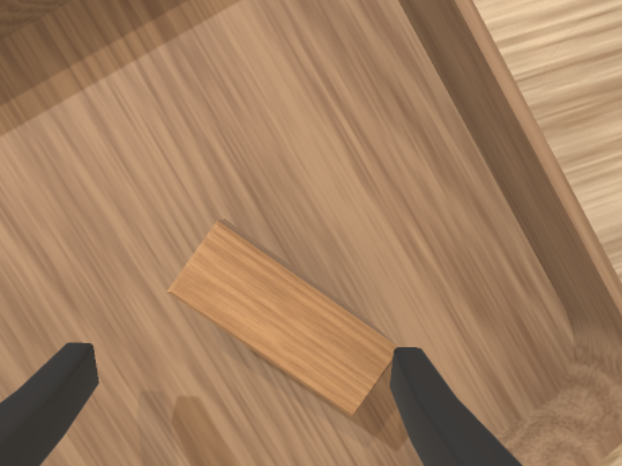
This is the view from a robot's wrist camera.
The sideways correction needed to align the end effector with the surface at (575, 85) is 12.4 centimetres to the right.
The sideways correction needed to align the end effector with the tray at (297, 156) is 1.6 centimetres to the right.
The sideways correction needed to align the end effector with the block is 1.1 centimetres to the right.
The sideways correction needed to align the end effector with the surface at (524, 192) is 9.5 centimetres to the right.
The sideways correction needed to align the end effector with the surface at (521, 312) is 10.3 centimetres to the right.
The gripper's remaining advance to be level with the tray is 5.3 centimetres.
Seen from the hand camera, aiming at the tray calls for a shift up.
